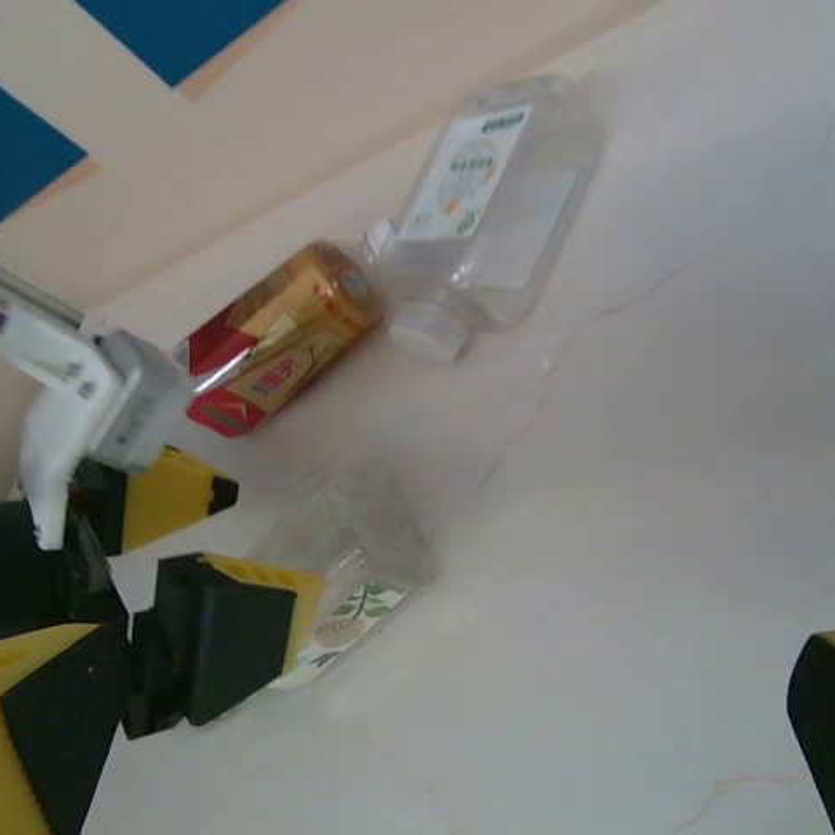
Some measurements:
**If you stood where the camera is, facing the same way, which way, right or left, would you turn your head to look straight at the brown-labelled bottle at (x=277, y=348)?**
Left

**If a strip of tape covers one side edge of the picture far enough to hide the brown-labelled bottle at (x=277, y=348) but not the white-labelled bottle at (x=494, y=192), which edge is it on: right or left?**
Left

